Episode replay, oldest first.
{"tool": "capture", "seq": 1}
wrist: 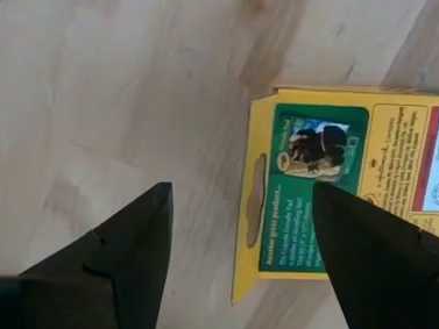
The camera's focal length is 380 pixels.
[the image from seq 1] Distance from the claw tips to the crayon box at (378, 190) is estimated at 5.5 cm.
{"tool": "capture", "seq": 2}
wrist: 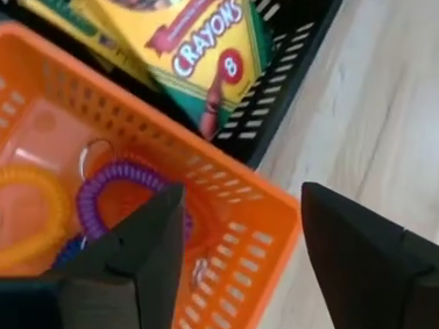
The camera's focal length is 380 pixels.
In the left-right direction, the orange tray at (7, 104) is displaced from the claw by 10.3 cm left.
